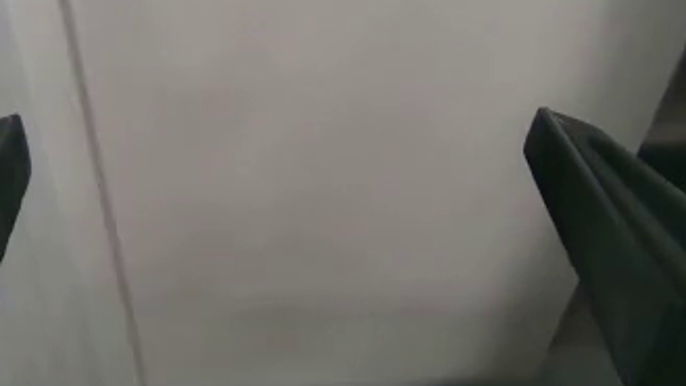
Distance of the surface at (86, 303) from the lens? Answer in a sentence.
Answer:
Along the camera's viewing axis, the surface at (86, 303) is 0.574 m out.
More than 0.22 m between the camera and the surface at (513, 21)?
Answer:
yes
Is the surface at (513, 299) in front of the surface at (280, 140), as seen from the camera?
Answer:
no
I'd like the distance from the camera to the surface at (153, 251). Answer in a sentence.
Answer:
From the viewpoint of this photo, the surface at (153, 251) is 0.553 m away.
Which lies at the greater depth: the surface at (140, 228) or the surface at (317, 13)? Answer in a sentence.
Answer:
Seen from the camera, of the surface at (140, 228) and the surface at (317, 13) the further one is the surface at (140, 228).
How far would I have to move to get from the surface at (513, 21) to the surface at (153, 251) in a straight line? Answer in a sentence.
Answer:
As the crow flies, the surface at (513, 21) to the surface at (153, 251) is 0.327 m.
